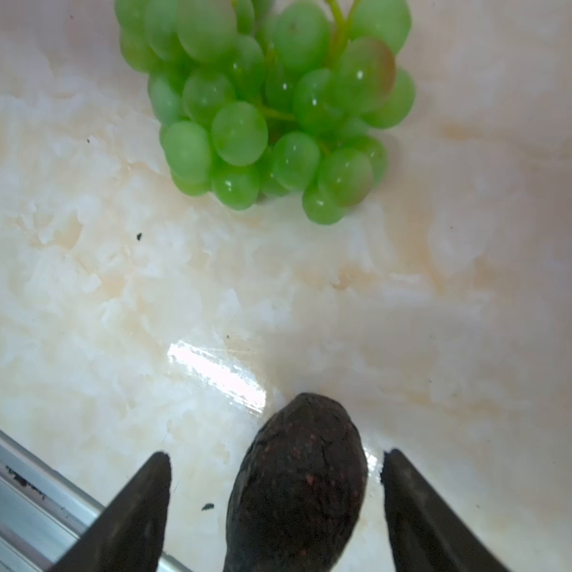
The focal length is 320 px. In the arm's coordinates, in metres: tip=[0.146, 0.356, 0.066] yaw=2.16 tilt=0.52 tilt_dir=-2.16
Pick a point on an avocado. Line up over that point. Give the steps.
Avocado: pixel (297, 490)
Spot straight below the gripper: (280, 441)
Gap right in the picture ≈ 0.006 m
Gap up in the picture ≈ -0.012 m
Picture right, in the arm's axes = (cos(yaw), sin(yaw)) = (cos(2.16), sin(2.16)) = (-0.556, 0.831)
Picture up, in the arm's axes = (-sin(yaw), cos(yaw)) = (-0.831, -0.556)
Move = gap right × picture right + gap up × picture up = 0.006 × (-0.556, 0.831) + (-0.012) × (-0.831, -0.556) = (0.007, 0.012) m
Goal = tip + move = (0.146, 0.356) + (0.007, 0.012) = (0.153, 0.368) m
Length of the move = √(0.007² + 0.012²) = 0.014 m
Lined up before moving (within 0.02 m)? 0.014 < 0.02, so yes
